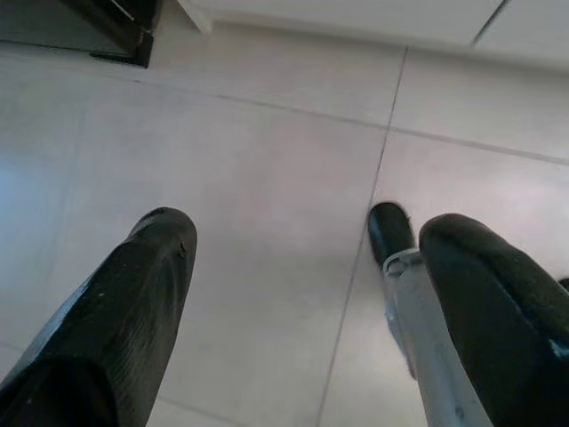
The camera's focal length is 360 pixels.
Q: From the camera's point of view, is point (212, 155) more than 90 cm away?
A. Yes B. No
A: B
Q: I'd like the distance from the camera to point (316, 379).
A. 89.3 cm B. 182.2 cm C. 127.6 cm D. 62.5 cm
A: D
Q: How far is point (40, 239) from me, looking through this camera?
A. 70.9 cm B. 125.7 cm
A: A
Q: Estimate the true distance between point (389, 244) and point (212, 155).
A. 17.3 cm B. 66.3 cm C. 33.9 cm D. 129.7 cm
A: C
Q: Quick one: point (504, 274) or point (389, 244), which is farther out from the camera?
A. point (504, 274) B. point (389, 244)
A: B
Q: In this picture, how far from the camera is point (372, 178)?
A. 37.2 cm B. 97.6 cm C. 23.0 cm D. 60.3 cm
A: D
